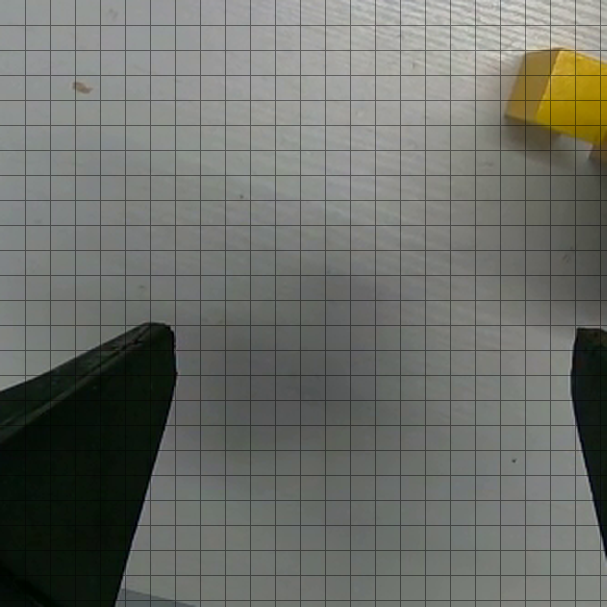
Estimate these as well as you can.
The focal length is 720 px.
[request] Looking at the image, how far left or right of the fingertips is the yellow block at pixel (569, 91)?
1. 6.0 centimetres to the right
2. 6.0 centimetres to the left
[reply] 1
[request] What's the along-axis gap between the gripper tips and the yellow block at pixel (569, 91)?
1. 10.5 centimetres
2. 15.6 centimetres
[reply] 1
